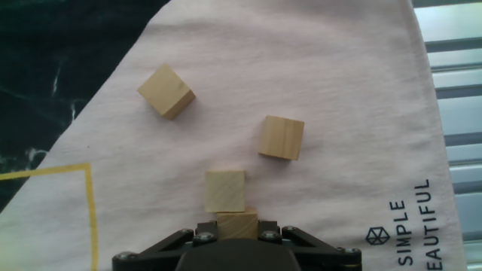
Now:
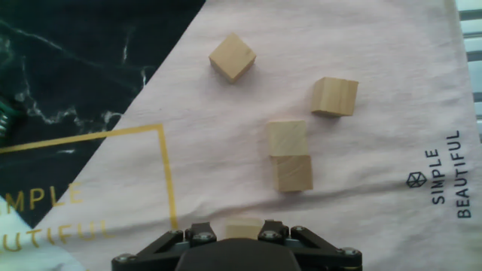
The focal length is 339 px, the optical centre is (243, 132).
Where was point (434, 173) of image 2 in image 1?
[398, 229]
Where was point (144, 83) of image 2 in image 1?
[73, 117]
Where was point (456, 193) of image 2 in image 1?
[426, 254]
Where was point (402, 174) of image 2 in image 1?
[362, 228]
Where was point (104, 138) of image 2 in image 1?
[27, 177]
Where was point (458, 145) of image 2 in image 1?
[428, 197]
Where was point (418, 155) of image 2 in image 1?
[381, 206]
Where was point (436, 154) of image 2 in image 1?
[402, 206]
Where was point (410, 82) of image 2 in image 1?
[371, 122]
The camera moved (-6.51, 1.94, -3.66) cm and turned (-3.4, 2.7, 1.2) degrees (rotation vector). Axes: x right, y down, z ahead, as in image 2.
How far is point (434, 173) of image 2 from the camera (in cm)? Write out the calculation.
Match in image 1: (398, 229)
Lens distortion: small
Corrected for the turn = (398, 229) rotated by (3.4, -2.7, -1.2) degrees = (379, 203)
Shift in x = 379 − 434 = -55 px
Pixels from centre = 379 − 243 = 136 px
Depth = (focal length × move right − pixels from centre × move ahead) ÷ shift = (339 × (-6.51) − 136 × (-3.66)) ÷ (-55) = (-2206.89 − (-497.76)) ÷ (-55) = -1709.13 ÷ (-55) = 31.1 cm
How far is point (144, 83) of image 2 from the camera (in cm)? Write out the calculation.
Match in image 1: (73, 117)
Lens distortion: small
Corrected for the turn = (73, 117) rotated by (3.4, -2.7, -1.2) degrees = (51, 100)
Shift in x = 51 − 144 = -93 px
Pixels from centre = 51 − 243 = -192 px
Depth = (focal length × move right − pixels from centre × move ahead) ÷ shift = (339 × (-6.51) − (-192) × (-3.66)) ÷ (-93) = (-2206.89 − 702.72) ÷ (-93) = -2909.61 ÷ (-93) = 31.3 cm
